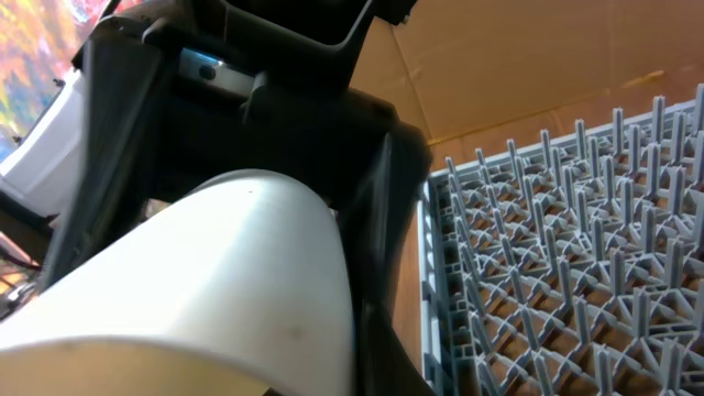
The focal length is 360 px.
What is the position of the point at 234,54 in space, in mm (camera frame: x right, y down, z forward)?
(-40, -50, 125)

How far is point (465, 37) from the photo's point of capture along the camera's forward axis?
71.8cm

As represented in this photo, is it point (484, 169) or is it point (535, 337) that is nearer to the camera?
point (535, 337)

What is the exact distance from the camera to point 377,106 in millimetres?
145

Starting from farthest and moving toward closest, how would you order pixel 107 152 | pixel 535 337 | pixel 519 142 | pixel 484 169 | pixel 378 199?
pixel 519 142 > pixel 484 169 > pixel 535 337 > pixel 378 199 > pixel 107 152

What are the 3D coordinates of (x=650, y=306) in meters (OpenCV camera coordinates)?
(0.337, 0.123, 0.394)

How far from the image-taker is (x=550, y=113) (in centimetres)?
76.8

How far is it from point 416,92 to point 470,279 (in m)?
0.458

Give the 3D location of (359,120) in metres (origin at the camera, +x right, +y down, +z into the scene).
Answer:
(0.004, -0.028, 0.132)

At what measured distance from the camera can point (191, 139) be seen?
0.132 metres

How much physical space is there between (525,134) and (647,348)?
48.2 centimetres

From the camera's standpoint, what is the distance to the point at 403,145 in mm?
131

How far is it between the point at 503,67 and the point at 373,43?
0.277 m

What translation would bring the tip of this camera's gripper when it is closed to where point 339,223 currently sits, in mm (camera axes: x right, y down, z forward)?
(-4, -23, 54)

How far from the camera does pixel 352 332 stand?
0.240 feet

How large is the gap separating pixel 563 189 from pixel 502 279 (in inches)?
7.67

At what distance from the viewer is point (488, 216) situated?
59.7 centimetres

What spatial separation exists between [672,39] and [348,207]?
2.827ft

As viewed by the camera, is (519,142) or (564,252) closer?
(564,252)

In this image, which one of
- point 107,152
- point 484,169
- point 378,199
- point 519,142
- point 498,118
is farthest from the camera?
point 498,118

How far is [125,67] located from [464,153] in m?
0.769

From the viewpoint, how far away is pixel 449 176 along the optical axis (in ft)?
2.191

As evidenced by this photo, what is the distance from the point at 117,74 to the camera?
10.0 centimetres

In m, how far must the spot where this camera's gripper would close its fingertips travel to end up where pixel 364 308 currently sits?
0.014

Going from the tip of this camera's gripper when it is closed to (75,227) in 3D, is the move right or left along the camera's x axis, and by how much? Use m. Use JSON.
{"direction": "left", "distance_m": 0.066}

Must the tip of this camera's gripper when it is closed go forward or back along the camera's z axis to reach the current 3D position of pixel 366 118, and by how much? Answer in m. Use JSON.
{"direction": "forward", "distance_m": 0.038}

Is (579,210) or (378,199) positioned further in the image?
(579,210)
